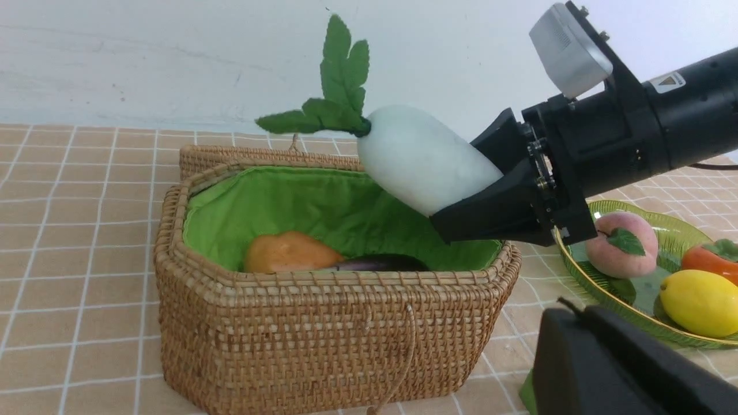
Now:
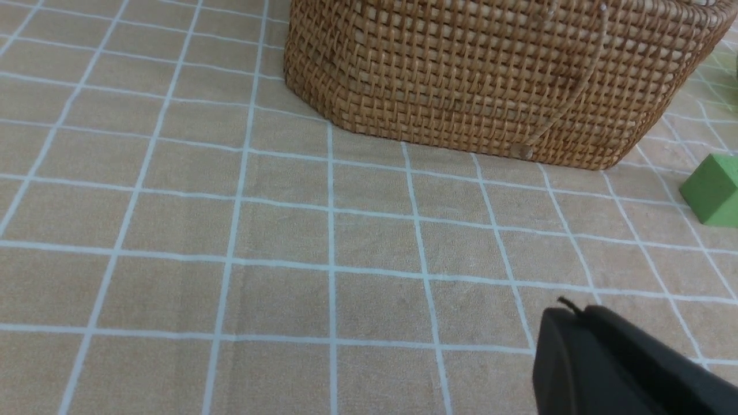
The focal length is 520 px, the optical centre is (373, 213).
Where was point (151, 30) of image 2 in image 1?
[37, 353]
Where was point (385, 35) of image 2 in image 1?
[240, 358]
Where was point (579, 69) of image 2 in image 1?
[406, 343]
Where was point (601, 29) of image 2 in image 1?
[411, 319]
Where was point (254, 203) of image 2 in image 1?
out of view
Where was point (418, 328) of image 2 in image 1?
out of view
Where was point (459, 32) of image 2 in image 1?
[301, 343]
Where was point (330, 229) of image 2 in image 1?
out of view
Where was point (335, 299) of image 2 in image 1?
out of view
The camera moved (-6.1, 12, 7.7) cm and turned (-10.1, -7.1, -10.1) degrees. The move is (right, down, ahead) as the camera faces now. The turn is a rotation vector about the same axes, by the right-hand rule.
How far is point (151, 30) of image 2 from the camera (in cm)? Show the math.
Match in image 1: (37, 353)
Lens distortion: small
With the camera's turn undone = (37, 353) rotated by (10.1, 7.1, 10.1) degrees = (118, 203)
Shift in y = 203 − 30 = 173 px
Pixels from centre = 203 − 213 = -10 px
Depth = (focal length × move down − pixels from centre × move ahead) ÷ shift = (520 × 12 − (-10) × 7.7) ÷ 173 = (6240 − (-77)) ÷ 173 = 6317 ÷ 173 = 36.5 cm
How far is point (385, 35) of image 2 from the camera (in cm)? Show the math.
Match in image 1: (240, 358)
Lens distortion: small
With the camera's turn undone = (240, 358) rotated by (10.1, 7.1, 10.1) degrees = (295, 242)
Shift in y = 242 − 35 = 207 px
Pixels from centre = 242 − 213 = 29 px
Depth = (focal length × move down − pixels from centre × move ahead) ÷ shift = (520 × 12 − 29 × 7.7) ÷ 207 = (6240 − 223.3) ÷ 207 = 6016.7 ÷ 207 = 29.1 cm
